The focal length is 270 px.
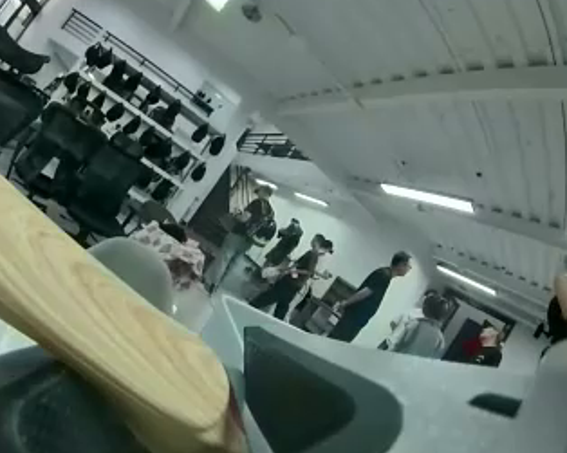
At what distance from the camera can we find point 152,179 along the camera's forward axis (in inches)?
109.57

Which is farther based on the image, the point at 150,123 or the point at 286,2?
the point at 150,123

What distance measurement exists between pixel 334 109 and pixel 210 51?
5.936 ft

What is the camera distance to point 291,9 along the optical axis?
2.065 metres

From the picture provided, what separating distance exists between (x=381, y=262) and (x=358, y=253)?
439 mm

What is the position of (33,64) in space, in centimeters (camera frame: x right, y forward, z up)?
(-93.5, 64.6, 66.1)

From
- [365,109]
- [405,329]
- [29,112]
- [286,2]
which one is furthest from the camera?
[365,109]

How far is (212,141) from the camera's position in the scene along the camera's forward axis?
301.7 centimetres

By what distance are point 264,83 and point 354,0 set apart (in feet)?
6.671

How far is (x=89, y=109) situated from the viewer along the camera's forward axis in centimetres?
139.0

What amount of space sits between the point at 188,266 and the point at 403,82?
2.356 m

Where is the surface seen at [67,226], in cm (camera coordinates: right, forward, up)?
(-166.2, 167.8, -3.6)

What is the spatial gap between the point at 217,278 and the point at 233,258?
1.089 feet

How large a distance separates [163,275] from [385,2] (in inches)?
87.00

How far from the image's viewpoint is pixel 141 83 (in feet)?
7.637

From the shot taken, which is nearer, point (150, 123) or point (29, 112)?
point (29, 112)

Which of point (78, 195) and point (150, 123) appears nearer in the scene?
point (78, 195)

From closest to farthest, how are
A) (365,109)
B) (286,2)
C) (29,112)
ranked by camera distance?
1. (29,112)
2. (286,2)
3. (365,109)

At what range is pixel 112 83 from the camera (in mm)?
2177

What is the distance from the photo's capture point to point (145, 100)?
7.973 feet

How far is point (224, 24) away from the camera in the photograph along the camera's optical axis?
2.579 m

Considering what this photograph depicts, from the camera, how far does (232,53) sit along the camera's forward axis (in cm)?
313.5

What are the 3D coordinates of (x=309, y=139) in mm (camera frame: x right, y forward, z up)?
(450, 4310, 1338)
